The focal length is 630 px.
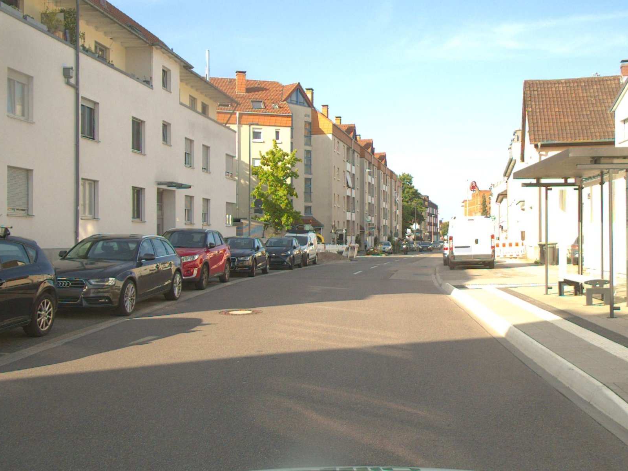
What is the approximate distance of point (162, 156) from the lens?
2904cm

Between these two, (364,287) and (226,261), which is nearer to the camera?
(364,287)

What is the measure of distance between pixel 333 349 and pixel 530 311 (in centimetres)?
434

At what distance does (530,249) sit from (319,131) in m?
34.0

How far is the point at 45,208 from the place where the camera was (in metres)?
20.5

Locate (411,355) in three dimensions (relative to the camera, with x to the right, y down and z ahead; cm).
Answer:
(123, 145, 799)

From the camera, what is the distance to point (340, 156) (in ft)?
232

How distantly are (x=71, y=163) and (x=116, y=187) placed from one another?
3.13m

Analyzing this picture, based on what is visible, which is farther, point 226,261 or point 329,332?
point 226,261

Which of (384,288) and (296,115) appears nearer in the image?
(384,288)

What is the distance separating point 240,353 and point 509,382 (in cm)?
331

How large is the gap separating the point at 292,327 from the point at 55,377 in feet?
13.5

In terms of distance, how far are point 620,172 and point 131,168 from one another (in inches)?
805

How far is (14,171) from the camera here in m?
19.3

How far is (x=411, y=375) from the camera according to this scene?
6.81m

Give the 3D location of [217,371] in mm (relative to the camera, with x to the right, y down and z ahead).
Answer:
(-1052, 1423, 6986)

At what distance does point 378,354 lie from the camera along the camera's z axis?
7.96 meters

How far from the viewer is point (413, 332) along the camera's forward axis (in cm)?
989

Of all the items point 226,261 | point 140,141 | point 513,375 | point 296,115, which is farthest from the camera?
point 296,115

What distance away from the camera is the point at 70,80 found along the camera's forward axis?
21592mm

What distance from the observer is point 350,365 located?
7298mm

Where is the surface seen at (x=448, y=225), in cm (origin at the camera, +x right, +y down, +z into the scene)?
(606, -41, 2824)

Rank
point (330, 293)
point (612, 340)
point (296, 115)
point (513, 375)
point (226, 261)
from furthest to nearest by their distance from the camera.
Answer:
point (296, 115) → point (226, 261) → point (330, 293) → point (612, 340) → point (513, 375)
